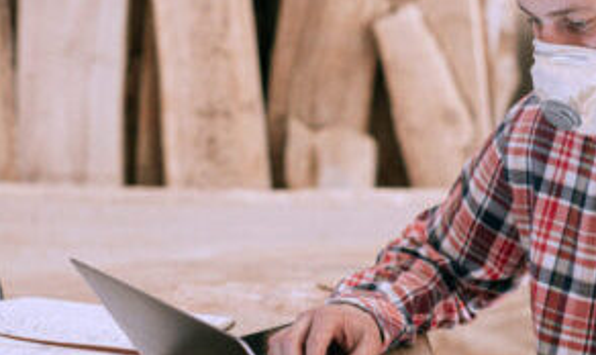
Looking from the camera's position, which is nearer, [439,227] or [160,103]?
[439,227]

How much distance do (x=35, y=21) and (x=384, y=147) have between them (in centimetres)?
112

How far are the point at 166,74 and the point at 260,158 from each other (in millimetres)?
368

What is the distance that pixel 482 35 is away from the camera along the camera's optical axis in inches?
133

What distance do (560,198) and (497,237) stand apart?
17cm

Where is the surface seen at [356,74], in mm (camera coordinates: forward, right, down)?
(3390, 171, -305)

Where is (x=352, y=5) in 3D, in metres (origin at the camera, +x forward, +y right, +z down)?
(3.34, 0.16, -0.50)

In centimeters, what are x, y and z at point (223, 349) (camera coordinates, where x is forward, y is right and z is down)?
(123, -8, 19)

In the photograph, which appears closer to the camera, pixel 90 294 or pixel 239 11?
pixel 90 294

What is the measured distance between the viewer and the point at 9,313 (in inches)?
71.5

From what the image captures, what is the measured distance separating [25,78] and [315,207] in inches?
35.9

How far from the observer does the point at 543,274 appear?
1855mm

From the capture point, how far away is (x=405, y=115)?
3.38 m

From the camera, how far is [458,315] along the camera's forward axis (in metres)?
1.95

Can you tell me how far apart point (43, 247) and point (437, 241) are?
1424 millimetres

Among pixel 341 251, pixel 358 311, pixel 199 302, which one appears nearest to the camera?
pixel 358 311

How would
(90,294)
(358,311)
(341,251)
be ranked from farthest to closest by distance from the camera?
(341,251), (90,294), (358,311)

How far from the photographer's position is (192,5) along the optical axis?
3.26 meters

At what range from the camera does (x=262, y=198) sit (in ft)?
10.5

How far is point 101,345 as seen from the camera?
5.57 ft

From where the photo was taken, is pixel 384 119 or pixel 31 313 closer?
pixel 31 313

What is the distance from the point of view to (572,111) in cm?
166

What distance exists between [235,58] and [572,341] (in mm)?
1714
